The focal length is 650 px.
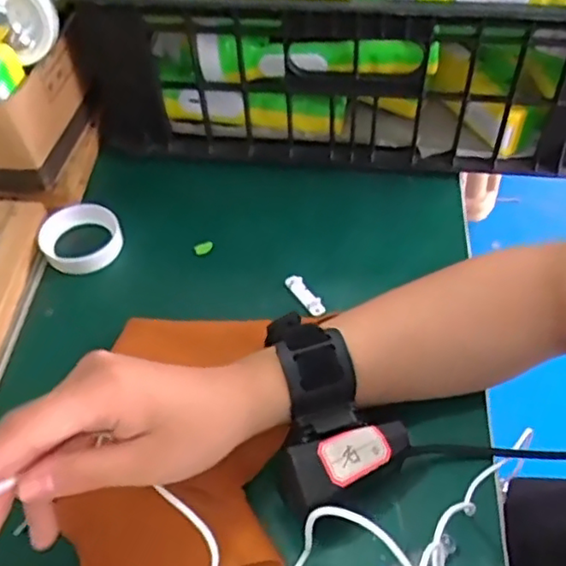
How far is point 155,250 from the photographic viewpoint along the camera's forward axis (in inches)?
23.51

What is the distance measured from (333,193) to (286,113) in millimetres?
75

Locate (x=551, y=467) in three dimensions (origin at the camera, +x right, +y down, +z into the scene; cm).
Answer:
(22.6, 15.5, 52.5)

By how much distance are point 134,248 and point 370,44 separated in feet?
0.902

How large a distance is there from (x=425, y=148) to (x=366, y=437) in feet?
0.921

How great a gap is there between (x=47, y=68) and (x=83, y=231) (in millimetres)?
112

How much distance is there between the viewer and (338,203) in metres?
0.544

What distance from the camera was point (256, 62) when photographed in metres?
0.471

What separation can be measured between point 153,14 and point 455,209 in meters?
0.264

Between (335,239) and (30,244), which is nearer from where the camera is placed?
(30,244)

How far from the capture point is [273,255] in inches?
23.28

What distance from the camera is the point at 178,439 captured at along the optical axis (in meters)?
0.289

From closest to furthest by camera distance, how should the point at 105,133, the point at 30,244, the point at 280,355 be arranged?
the point at 280,355, the point at 30,244, the point at 105,133

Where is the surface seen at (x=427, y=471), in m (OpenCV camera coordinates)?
(0.083, 0.108, 0.362)

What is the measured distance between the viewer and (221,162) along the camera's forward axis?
539mm

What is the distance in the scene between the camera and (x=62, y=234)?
1.609 ft

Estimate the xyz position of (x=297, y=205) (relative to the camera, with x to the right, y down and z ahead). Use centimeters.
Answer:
(1.3, -6.5, 55.2)

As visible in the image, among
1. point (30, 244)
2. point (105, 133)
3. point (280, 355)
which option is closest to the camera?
point (280, 355)

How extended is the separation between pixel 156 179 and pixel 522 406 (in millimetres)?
367

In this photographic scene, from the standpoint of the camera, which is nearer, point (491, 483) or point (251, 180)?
point (491, 483)

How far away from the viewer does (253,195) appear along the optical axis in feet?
1.816

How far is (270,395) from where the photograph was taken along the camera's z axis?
32.3cm

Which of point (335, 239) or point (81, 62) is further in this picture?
point (335, 239)
